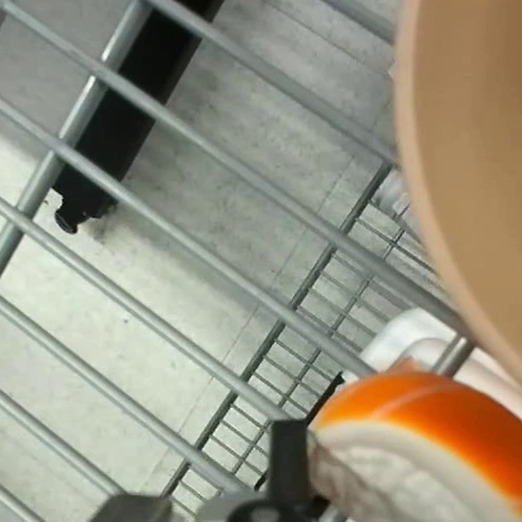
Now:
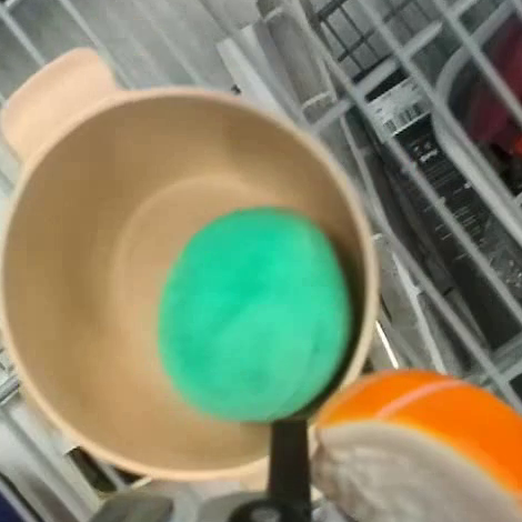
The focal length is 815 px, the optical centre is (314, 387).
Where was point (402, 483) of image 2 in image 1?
moved
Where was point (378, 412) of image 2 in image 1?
moved
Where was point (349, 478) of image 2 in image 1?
moved
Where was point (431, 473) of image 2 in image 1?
moved
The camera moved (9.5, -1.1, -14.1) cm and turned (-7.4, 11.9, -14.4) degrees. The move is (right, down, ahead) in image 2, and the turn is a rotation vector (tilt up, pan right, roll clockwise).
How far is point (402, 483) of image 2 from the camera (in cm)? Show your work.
Match in image 1: it moved, so can't triangulate
Depth ≈ 16.0 cm
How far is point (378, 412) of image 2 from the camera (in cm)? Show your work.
Match in image 1: it moved, so can't triangulate
Depth ≈ 16.0 cm
